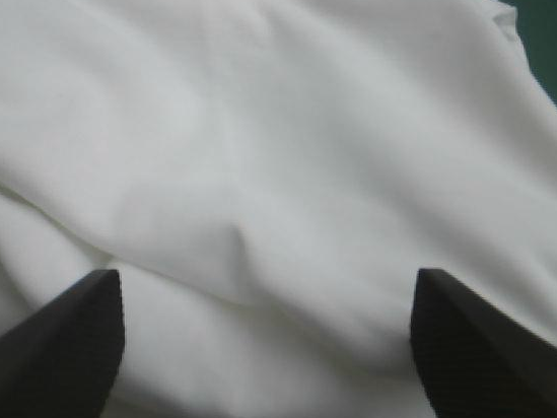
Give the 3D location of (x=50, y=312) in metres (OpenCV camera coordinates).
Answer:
(-0.042, 0.019, 0.094)

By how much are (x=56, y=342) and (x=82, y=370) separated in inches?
0.56

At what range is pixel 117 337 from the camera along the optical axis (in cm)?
11.6

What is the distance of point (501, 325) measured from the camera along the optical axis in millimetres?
92

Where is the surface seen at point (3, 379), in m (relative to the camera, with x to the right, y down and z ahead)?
(-0.039, 0.024, 0.074)

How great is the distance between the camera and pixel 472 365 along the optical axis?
9.3cm

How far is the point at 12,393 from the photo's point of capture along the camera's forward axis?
7.3 cm

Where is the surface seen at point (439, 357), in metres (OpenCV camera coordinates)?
(0.033, 0.030, 0.107)

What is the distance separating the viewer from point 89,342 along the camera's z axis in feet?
0.331

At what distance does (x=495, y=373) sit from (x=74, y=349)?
0.240ft

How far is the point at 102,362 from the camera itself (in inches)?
4.26

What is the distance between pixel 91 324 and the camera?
0.101 meters

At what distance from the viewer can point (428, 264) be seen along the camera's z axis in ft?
0.530

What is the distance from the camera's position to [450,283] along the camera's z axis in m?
0.109
